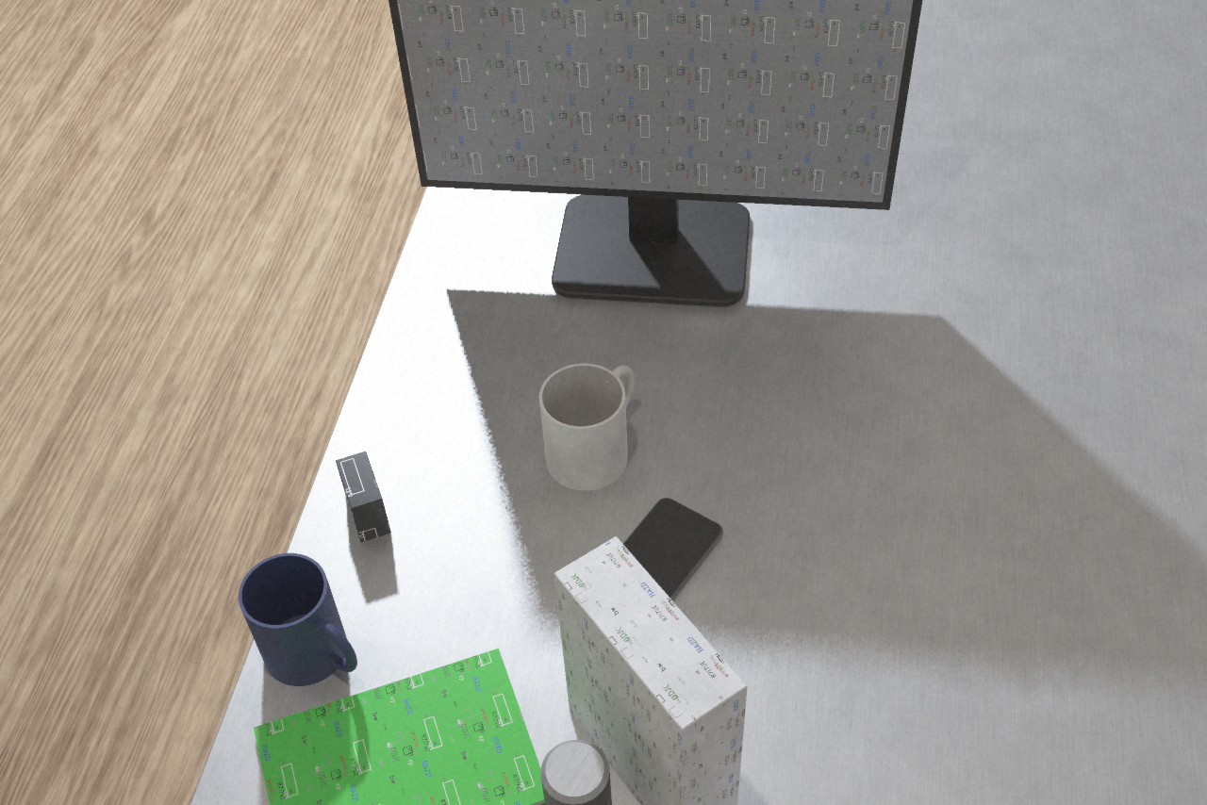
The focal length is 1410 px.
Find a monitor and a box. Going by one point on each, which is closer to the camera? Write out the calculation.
Monitor: at (659, 122), depth: about 148.7 cm
Box: at (648, 683), depth: about 102.0 cm
Compare the depths: 102.0 < 148.7
Closer: box
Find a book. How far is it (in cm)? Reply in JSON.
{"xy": [408, 744], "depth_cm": 122.9}
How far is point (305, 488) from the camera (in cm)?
226.4
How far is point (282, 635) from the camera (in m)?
1.22
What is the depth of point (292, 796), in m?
1.20
